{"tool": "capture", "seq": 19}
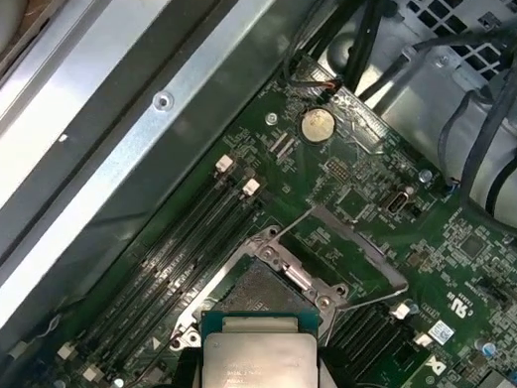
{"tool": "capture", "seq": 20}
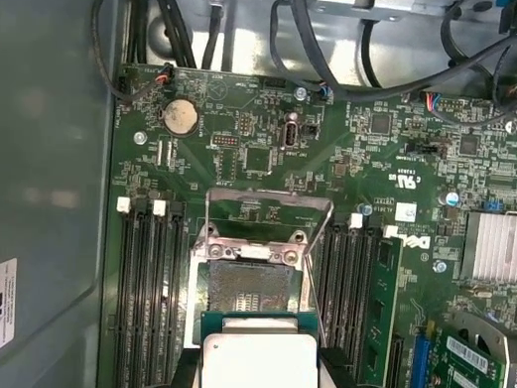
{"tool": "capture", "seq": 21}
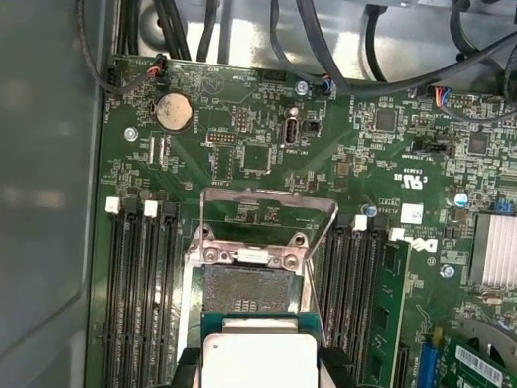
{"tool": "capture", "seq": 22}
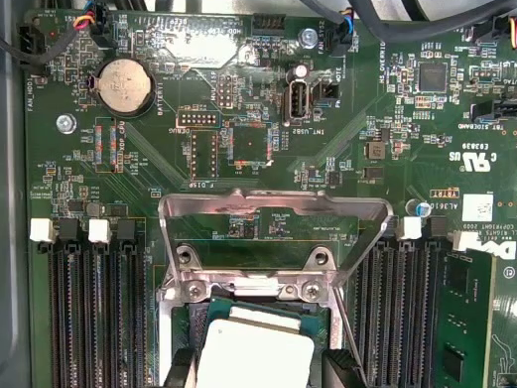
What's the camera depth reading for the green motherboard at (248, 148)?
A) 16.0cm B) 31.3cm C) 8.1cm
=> A) 16.0cm
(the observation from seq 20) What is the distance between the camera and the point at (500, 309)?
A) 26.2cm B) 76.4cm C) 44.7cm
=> A) 26.2cm
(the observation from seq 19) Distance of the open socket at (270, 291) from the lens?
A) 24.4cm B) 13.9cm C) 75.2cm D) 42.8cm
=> A) 24.4cm
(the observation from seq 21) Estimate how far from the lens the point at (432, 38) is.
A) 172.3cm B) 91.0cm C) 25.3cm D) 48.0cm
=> C) 25.3cm
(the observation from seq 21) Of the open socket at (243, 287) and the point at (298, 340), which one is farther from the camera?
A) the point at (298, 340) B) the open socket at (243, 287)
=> B) the open socket at (243, 287)
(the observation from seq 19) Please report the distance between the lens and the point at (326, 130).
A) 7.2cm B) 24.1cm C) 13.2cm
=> B) 24.1cm
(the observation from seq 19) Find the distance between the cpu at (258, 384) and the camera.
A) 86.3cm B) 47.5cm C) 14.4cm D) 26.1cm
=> C) 14.4cm
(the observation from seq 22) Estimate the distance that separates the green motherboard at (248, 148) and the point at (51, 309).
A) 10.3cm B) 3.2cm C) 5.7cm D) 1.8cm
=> A) 10.3cm
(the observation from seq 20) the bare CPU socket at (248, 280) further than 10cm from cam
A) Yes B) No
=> A) Yes
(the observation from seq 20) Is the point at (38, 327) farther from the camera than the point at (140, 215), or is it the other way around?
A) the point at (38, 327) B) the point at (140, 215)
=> B) the point at (140, 215)
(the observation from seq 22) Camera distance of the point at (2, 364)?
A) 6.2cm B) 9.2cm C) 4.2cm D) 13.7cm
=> D) 13.7cm
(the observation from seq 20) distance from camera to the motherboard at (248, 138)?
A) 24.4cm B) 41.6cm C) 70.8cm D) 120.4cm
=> A) 24.4cm
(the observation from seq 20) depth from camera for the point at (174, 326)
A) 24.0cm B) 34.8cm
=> A) 24.0cm
